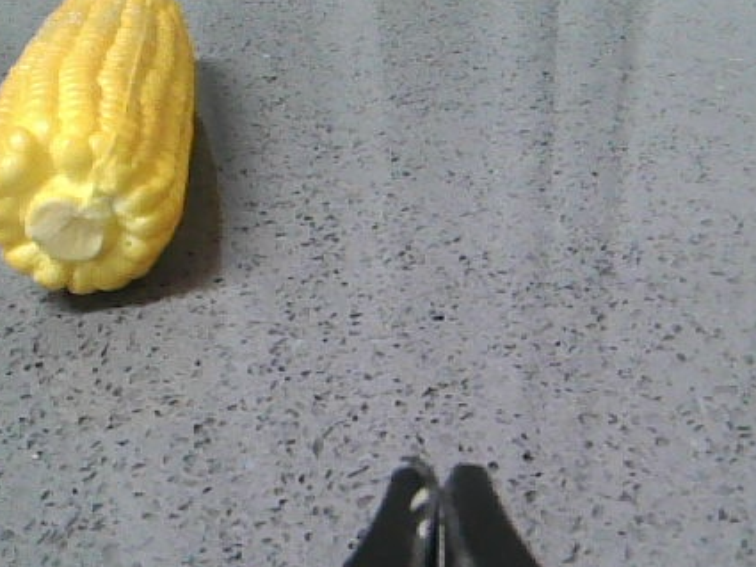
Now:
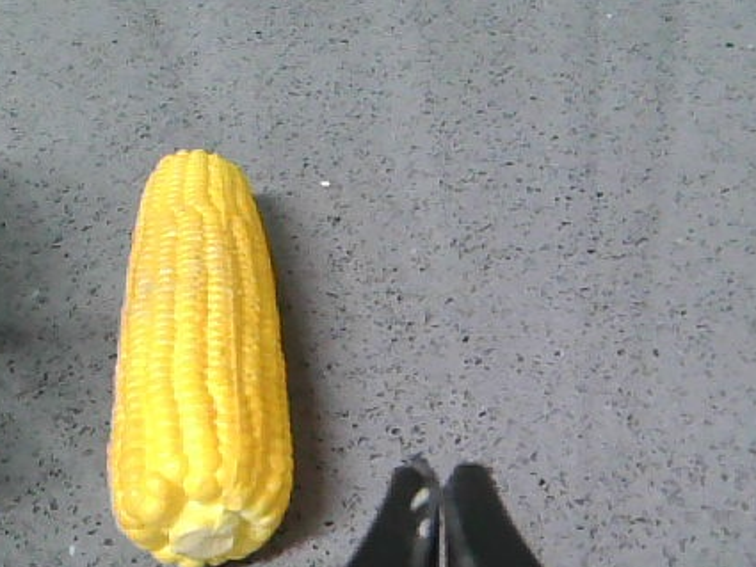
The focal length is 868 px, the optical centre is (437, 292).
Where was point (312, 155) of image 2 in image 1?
[256, 38]
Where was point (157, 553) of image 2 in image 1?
[10, 256]
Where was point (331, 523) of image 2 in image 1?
[221, 280]
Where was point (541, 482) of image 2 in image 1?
[463, 257]
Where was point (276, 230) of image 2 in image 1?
[208, 81]
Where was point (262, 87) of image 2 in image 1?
out of view
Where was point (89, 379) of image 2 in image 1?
out of view
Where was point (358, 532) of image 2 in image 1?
[251, 287]
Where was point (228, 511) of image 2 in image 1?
[99, 192]
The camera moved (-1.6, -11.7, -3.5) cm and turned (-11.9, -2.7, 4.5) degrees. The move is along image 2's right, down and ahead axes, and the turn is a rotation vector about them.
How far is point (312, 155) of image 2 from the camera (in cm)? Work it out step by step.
Match in image 1: (256, 38)
Lens distortion: small
Corrected for the turn = (256, 38) rotated by (11.9, 2.7, -4.5) degrees = (256, -155)
Disparity in y = -155 - 155 = -310 px
Pixels from centre = -155 - 292 = -447 px
Depth = (focal length * move down - pixels from centre * move ahead) / disparity = (868 * (-11.7) - (-447) * (-3.5)) / (-310) = (-10155.6 - 1564.5) / (-310) = -11720.1 / (-310) = 37.8 cm
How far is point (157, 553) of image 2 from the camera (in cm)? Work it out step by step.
Match in image 1: (10, 256)
Lens distortion: small
Corrected for the turn = (10, 256) rotated by (11.9, 2.7, -4.5) degrees = (41, 107)
Disparity in y = 107 - 553 = -446 px
Pixels from centre = 107 - 292 = -185 px
Depth = (focal length * move down - pixels from centre * move ahead) / disparity = (868 * (-11.7) - (-185) * (-3.5)) / (-446) = (-10155.6 - 647.5) / (-446) = -10803.1 / (-446) = 24.2 cm
